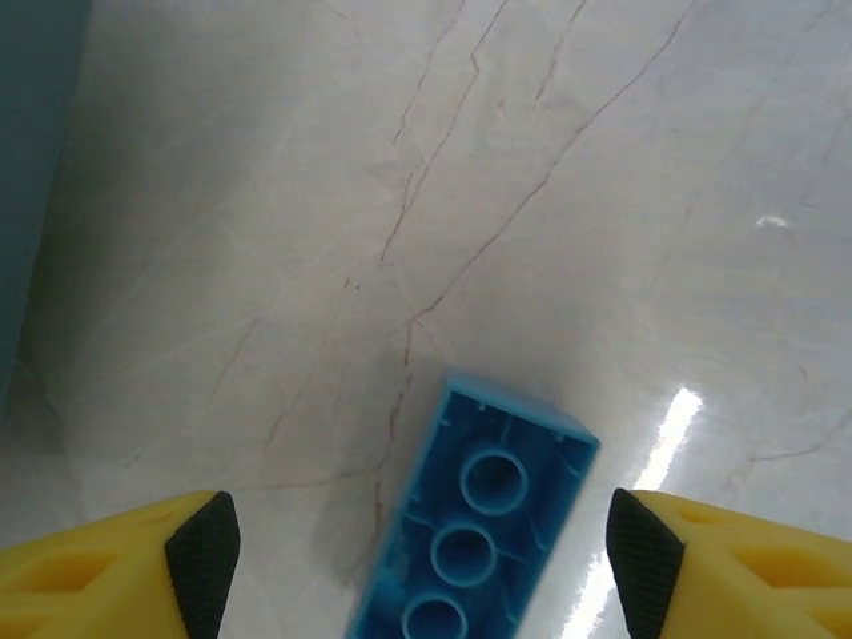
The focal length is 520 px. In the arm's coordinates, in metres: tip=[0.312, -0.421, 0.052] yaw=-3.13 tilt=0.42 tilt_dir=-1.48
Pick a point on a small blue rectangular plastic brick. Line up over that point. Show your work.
Small blue rectangular plastic brick: pixel (475, 526)
Going straight down, the gripper lands at: (424, 497)
Offset right in the image ≈ 0.010 m
Offset up in the image ≈ -0.005 m
Image right, in the arm's axes = (cos(yaw), sin(yaw)) = (cos(-3.13), sin(-3.13)) = (-1.000, -0.012)
Image up, in the arm's axes = (-sin(yaw), cos(yaw)) = (0.012, -1.000)
Move = offset right * image right + offset up * image up = 0.010 * (-1.000, -0.012) + (-0.005) * (0.012, -1.000) = (-0.010, 0.005) m
Goal = tip + move = (0.312, -0.421) + (-0.010, 0.005) = (0.302, -0.416) m
Length of the move = sqrt((-0.010)^2 + 0.005^2) = 0.011 m
Already lined up (within 0.02 m)? 0.011 < 0.02, so yes
